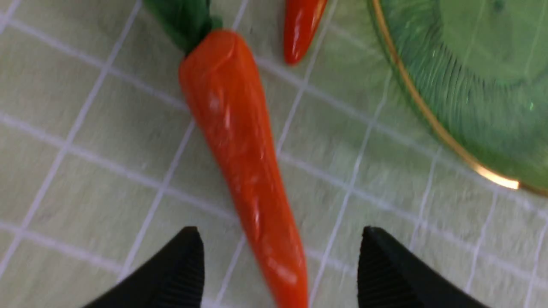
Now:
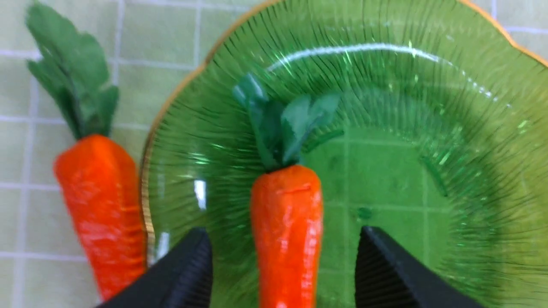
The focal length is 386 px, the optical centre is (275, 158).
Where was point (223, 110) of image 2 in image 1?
out of view
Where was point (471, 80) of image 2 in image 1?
out of view
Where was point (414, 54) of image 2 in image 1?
out of view
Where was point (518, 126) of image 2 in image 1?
out of view
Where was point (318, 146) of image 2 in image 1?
out of view
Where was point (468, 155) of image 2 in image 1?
out of view
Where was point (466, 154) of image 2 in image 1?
out of view
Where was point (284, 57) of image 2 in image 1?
out of view
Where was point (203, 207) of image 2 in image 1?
out of view
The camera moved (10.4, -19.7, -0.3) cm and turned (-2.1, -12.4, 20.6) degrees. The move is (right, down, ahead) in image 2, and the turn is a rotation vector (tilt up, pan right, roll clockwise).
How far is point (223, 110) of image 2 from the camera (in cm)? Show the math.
Same point in image 1: out of view, so can't triangulate
Estimated depth: about 21.4 cm
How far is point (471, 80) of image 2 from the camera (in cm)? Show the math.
Same point in image 1: out of view, so can't triangulate
Estimated depth: about 22.2 cm
